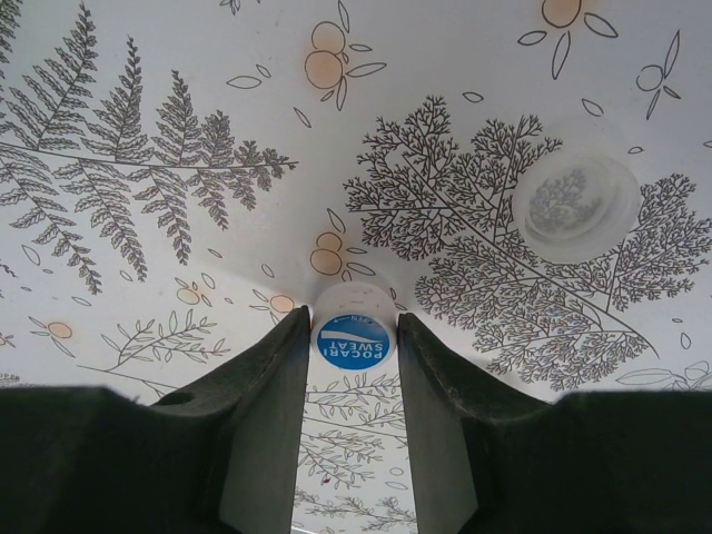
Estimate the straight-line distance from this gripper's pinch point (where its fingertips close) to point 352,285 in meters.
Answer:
0.012

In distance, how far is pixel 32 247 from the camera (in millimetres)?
149

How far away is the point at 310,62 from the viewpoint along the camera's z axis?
0.116 metres

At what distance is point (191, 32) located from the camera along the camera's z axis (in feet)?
0.371

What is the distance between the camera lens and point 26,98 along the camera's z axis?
123 millimetres

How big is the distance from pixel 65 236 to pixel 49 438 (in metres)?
0.138

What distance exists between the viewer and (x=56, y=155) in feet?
0.431

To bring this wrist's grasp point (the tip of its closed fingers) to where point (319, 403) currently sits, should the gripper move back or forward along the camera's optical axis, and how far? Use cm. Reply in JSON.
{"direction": "forward", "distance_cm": 3.5}

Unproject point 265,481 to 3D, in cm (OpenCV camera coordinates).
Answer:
(-1.7, 3.9, 7.9)

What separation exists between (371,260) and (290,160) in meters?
0.042

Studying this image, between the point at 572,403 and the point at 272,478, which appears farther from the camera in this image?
the point at 272,478

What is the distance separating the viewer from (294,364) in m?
0.111

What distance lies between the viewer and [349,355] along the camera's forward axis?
14.3cm

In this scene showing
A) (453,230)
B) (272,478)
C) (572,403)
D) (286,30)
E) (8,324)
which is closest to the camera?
(572,403)

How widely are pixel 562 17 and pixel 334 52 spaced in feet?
0.191

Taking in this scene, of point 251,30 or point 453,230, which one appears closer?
point 251,30

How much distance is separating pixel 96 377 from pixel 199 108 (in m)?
0.125

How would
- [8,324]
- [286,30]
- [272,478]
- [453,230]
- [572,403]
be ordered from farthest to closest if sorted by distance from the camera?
1. [8,324]
2. [453,230]
3. [286,30]
4. [272,478]
5. [572,403]

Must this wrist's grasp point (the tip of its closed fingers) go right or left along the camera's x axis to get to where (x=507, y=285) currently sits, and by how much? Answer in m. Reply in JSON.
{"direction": "right", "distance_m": 0.053}

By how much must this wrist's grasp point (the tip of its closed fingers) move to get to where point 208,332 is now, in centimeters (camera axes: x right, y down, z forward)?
(-5.5, 0.6, 1.6)

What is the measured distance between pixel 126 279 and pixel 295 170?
0.075 metres

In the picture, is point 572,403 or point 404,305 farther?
point 404,305

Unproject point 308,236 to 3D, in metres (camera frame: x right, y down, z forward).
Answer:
(-0.016, -0.009, 0.143)

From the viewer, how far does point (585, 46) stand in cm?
11.2

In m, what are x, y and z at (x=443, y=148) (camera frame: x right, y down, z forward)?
(0.025, -0.034, 0.127)

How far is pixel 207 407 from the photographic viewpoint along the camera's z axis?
0.069m
